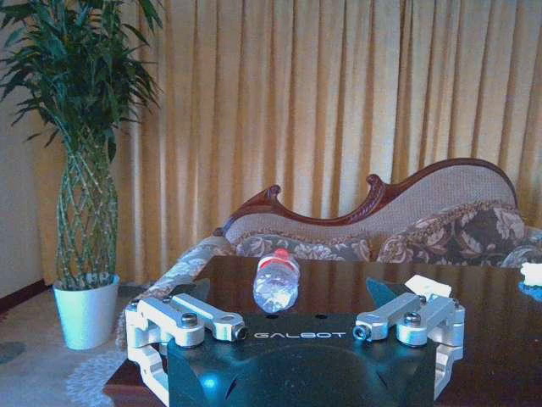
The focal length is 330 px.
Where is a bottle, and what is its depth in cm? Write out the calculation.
Pixel: (275, 281)
Edges: (254, 279), (298, 283)
Span in the image = √((298 − 254)² + (283 − 279)²) = 44 px
True span ≈ 6.6 cm
Depth = focal length × true span / span in the image = 330 × 6.6 / 44 = 49.5 cm
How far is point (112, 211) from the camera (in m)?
1.903
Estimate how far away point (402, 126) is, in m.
2.385
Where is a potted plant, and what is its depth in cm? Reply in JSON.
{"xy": [85, 170], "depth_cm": 177.1}
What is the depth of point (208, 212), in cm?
252.4
